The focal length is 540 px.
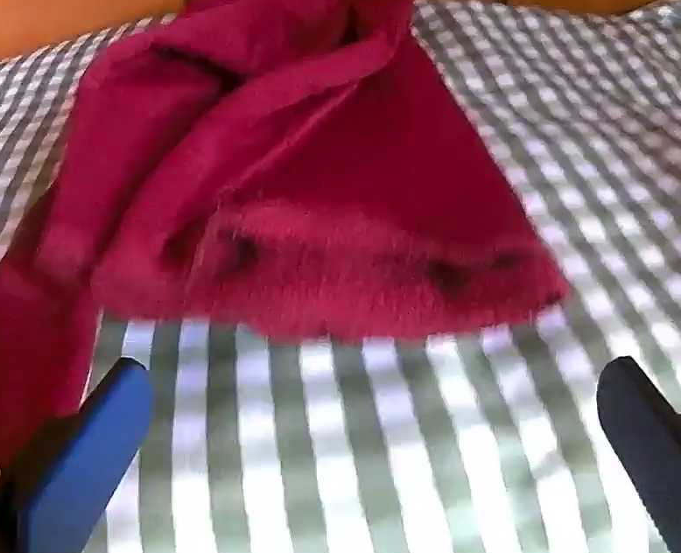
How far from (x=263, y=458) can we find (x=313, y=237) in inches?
4.69

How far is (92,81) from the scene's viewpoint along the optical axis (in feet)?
1.112

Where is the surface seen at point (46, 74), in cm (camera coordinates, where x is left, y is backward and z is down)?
(35.6, -54.9, -22.9)

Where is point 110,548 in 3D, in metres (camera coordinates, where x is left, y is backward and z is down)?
(0.101, -0.201, 0.121)

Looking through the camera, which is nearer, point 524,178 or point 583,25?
point 524,178

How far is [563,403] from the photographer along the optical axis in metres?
0.250

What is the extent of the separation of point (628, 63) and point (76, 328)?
0.621 m

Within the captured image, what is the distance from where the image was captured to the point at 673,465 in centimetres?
7.6

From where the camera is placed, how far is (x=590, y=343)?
27.6 centimetres

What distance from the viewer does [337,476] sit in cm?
22.6

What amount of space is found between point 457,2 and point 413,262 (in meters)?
0.485

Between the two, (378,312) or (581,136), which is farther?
(581,136)

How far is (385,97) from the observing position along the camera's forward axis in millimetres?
407

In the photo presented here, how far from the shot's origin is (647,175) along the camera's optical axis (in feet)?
1.276

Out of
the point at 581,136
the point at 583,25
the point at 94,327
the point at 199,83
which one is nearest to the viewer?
the point at 94,327

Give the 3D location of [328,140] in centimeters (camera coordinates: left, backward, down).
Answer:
(0.8, -35.9, -9.1)

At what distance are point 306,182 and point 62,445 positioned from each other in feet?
0.829

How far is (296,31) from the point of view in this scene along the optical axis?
0.447 meters

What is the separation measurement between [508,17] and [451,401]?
53.9 cm

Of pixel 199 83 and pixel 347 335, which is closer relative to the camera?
pixel 347 335

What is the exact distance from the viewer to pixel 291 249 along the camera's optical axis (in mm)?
284

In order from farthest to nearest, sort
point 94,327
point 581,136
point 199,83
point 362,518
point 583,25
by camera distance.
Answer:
1. point 583,25
2. point 581,136
3. point 199,83
4. point 94,327
5. point 362,518

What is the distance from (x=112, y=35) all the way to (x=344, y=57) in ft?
1.281
